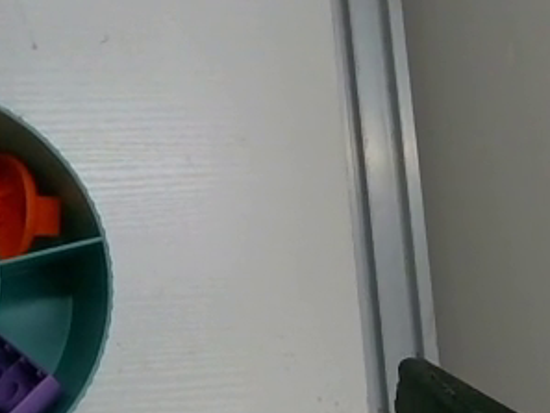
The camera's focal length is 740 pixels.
Camera-to-metal rail seen at (365, 112) range? Measure in cm.
Answer: 46.1
I want the one farther from the camera, the point at (434, 345) or the point at (30, 56).
Answer: point at (434, 345)
Could you estimate how far the point at (350, 141) is from the camera? Measure in cm.
Answer: 45.2
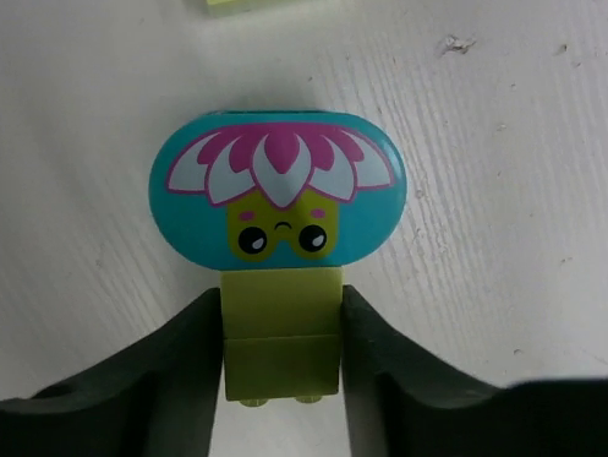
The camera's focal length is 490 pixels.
Camera-to-point at (546, 253) range? Measure in cm.
Answer: 16.7
I want the one farther from the camera, the point at (262, 436) or the point at (275, 60).
Answer: point at (262, 436)
Could you estimate how far the small translucent olive-yellow plastic brick seen at (281, 332) is from the camera? Measure in cm.
Answer: 12.9
